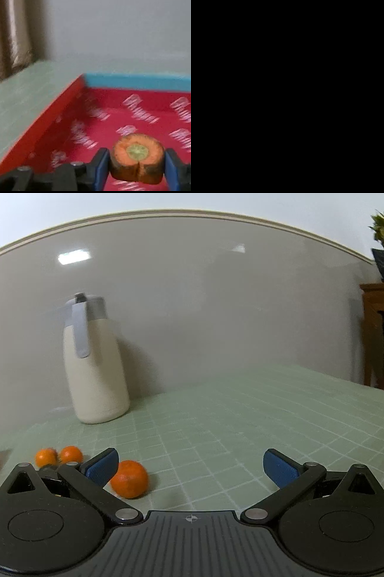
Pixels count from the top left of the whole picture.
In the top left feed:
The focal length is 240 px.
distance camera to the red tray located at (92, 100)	373mm.
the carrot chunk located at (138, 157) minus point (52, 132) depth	-144mm.
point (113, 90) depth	359mm.
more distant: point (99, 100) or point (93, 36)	Point (93, 36).
